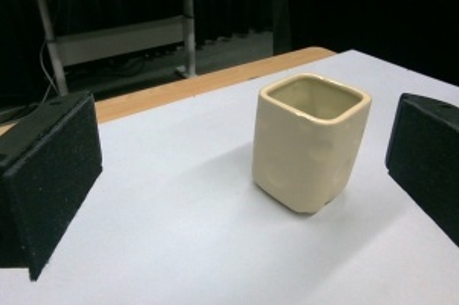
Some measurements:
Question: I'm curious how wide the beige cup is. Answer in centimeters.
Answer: 9.8 centimeters

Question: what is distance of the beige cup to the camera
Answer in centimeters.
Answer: 28.3 centimeters

